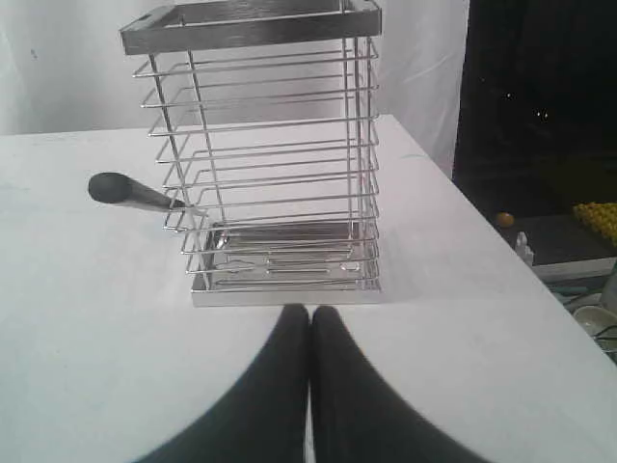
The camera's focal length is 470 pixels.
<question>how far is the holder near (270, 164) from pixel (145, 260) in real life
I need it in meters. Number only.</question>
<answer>0.218</answer>
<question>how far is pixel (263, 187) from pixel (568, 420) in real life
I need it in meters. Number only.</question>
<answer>0.380</answer>
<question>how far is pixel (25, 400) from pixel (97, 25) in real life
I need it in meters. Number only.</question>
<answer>0.536</answer>
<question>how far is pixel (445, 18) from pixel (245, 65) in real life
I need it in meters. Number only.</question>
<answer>0.315</answer>
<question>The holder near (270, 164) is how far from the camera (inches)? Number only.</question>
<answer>24.0</answer>
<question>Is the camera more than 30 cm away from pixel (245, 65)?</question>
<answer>Yes</answer>
